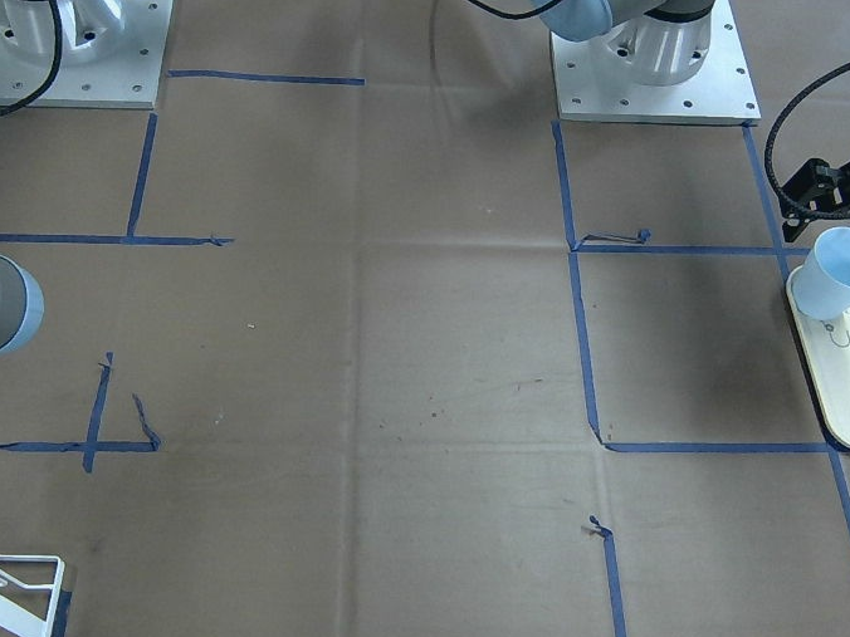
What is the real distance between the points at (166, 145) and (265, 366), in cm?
32.0
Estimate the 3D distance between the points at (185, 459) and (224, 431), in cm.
4.5
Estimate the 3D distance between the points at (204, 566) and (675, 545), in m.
0.437
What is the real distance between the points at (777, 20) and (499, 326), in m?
0.632
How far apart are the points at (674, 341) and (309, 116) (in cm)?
50.2
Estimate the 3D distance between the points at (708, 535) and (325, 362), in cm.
41.1
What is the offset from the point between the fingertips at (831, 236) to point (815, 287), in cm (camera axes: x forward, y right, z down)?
4.2, 0.3, 4.8
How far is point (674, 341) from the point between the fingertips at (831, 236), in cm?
18.5
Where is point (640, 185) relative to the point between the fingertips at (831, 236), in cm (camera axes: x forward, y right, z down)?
17.3, -14.5, -7.7
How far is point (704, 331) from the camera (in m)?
0.940
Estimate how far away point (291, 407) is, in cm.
87.1
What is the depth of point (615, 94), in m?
1.088
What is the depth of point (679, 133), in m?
1.083
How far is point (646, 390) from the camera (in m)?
0.903
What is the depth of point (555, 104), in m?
1.090
